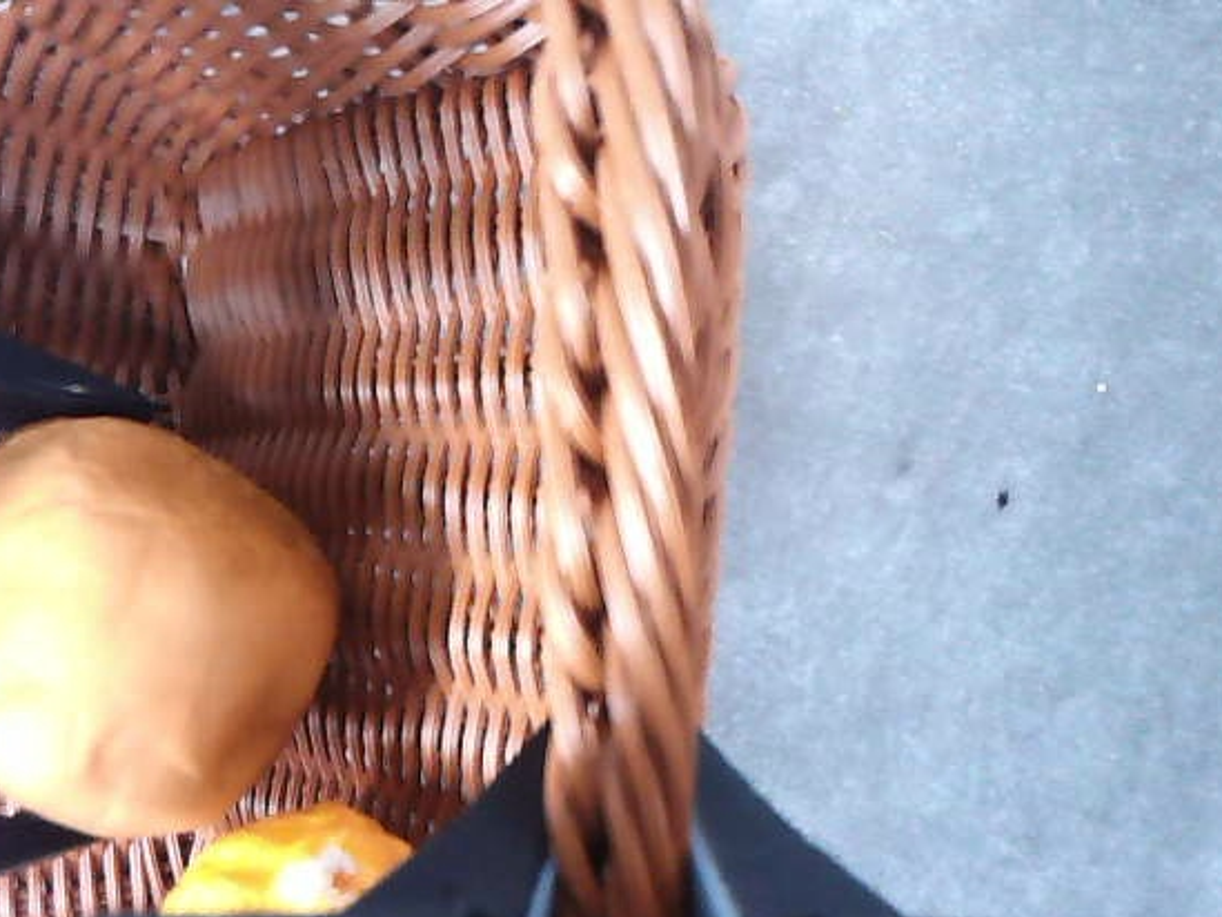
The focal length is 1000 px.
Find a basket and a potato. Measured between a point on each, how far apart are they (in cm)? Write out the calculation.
Basket: pixel (412, 250), depth ≈ 19.0 cm
Potato: pixel (125, 617), depth ≈ 15.4 cm
Gap across the image ≈ 7.5 cm
Depth gap = 19.0 - 15.4 = 3.6 cm
Distance = √(gap across the image² + depth gap²) = √(7.5² + 3.6²) = 8.3 cm
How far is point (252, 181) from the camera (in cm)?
21.4
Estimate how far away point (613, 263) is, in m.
0.09
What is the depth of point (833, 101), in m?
0.27
